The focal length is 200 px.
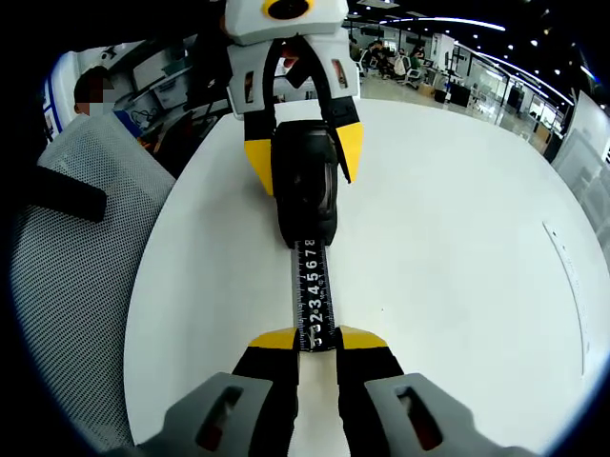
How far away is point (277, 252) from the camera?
0.552 ft

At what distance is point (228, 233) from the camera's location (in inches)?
7.22

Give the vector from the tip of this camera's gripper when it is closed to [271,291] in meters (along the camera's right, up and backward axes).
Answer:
(-0.035, 0.018, -0.022)

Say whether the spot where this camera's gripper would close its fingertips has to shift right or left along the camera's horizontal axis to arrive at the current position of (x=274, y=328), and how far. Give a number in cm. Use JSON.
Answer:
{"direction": "left", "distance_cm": 3.0}

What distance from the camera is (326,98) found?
0.124 meters

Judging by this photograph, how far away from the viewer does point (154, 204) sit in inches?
8.86

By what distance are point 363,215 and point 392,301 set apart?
0.086 meters

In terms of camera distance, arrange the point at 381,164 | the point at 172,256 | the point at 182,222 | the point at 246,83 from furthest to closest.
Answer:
1. the point at 381,164
2. the point at 182,222
3. the point at 172,256
4. the point at 246,83

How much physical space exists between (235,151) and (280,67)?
0.966m

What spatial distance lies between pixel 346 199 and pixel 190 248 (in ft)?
0.546

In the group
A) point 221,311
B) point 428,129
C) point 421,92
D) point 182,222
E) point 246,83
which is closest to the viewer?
point 246,83

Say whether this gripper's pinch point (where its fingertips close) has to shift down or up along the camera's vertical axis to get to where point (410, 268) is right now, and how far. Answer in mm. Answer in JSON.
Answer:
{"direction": "up", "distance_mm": 34}

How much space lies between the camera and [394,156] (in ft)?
0.820

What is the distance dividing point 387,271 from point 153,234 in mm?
256

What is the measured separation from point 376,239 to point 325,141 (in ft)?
0.308

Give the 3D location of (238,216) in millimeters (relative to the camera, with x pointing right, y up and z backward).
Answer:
(-75, 18, -196)

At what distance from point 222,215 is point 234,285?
0.083 meters

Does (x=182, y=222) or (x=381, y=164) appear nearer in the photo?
(x=182, y=222)

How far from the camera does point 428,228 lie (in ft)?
0.574

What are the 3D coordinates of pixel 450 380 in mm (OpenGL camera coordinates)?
(102, -108, -92)

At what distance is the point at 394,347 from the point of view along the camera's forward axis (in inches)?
4.58

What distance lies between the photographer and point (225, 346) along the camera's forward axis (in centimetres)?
12.2

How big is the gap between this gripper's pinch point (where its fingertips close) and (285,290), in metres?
0.038

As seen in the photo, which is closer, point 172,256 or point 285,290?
point 285,290

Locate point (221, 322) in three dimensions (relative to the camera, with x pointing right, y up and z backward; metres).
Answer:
(-0.069, -0.067, -0.133)

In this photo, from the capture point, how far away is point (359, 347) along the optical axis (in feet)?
0.267

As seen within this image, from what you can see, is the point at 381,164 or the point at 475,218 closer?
the point at 475,218
